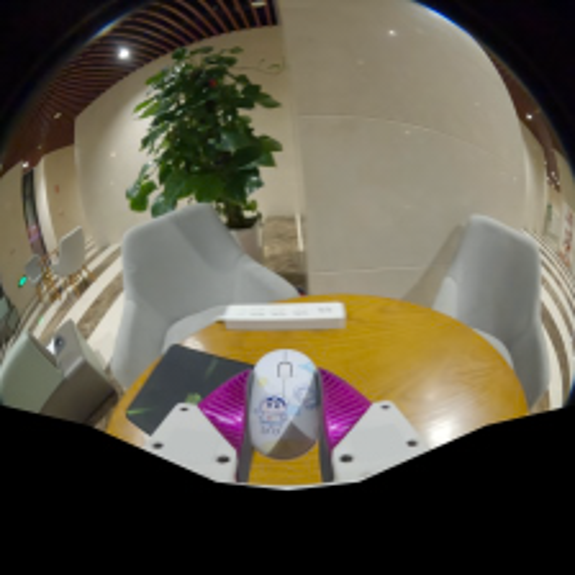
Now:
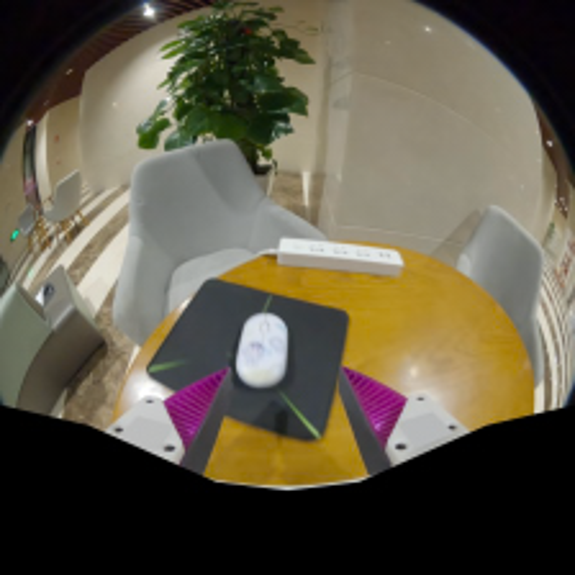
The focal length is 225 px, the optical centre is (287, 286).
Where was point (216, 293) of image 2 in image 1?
[178, 357]
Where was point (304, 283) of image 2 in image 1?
[246, 345]
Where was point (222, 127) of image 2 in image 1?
[199, 188]
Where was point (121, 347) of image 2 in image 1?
hidden
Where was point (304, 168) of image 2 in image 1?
[296, 210]
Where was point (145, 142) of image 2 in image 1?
[136, 205]
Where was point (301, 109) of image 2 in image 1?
[268, 160]
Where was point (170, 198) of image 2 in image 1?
[157, 264]
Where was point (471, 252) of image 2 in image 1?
[455, 273]
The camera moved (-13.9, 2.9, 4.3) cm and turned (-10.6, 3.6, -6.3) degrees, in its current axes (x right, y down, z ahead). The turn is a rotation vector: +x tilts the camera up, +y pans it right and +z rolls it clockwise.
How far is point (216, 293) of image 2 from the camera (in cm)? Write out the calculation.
Match in image 1: (178, 357)
Lens distortion: too large to triangulate
Depth by eye ≈ 34.9 cm
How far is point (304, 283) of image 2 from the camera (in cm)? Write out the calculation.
Match in image 1: (246, 345)
Lens distortion: small
Without the rotation = (246, 345) rotated by (10.6, -3.6, 6.3) degrees = (229, 297)
Parallax in x = 229 − 304 = -75 px
Pixels from centre = 229 − 287 = -58 px
Depth = (focal length × move right − pixels from centre × move ahead) ÷ parallax = (225 × (-13.9) − (-58) × 4.3) ÷ (-75) = (-3127.5 − (-249.4)) ÷ (-75) = -2878.1 ÷ (-75) = 38.4 cm
